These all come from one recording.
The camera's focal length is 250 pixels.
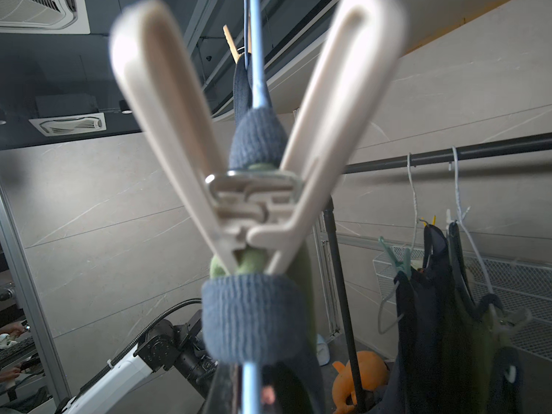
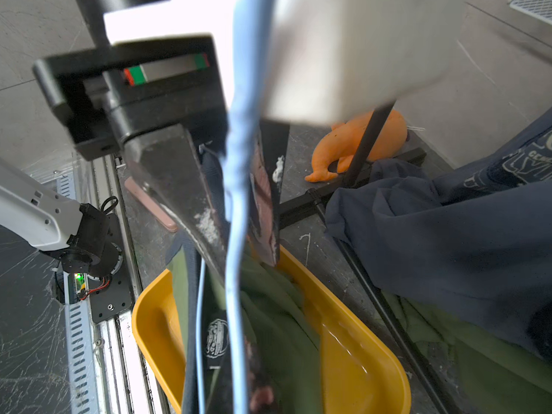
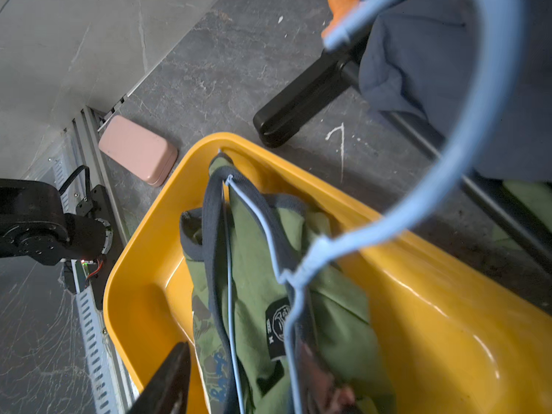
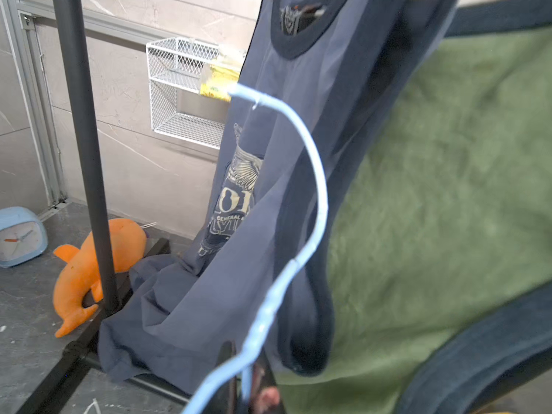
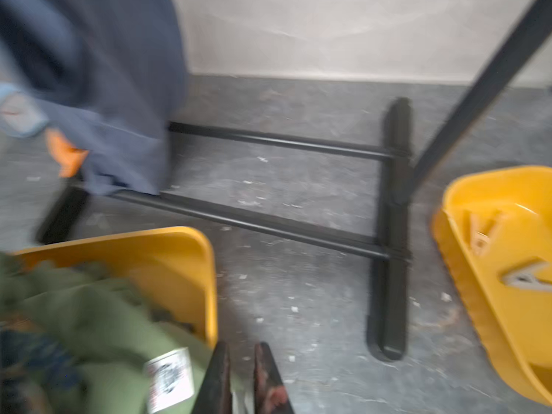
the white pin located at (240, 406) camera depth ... 6.3cm
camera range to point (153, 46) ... 31.2cm
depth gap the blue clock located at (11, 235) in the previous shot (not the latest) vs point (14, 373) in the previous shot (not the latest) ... 9.9cm
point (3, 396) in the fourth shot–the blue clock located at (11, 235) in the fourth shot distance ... 26.2cm
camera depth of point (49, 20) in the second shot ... 39.0cm
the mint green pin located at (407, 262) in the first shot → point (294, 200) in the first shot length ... 40.4cm
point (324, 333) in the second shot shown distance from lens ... 41.2cm
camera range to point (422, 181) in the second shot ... 46.4cm
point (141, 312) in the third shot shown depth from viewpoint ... 29.4cm
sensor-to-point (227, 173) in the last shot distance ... 44.9cm
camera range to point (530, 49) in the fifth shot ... 18.5cm
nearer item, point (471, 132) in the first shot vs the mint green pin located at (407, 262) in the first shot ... the mint green pin located at (407, 262) in the first shot
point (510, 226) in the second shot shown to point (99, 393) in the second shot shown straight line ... 24.1cm
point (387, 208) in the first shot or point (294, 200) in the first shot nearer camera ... point (294, 200) in the first shot
